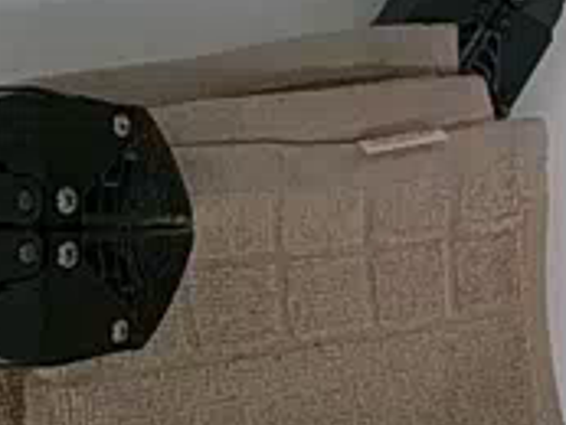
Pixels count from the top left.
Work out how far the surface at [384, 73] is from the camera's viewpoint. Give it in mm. 226 mm
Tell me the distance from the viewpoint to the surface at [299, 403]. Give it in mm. 233 mm
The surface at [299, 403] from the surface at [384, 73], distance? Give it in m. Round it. 0.11 m
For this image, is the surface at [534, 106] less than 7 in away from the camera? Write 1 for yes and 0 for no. 0
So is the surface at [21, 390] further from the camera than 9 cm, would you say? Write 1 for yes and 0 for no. 1
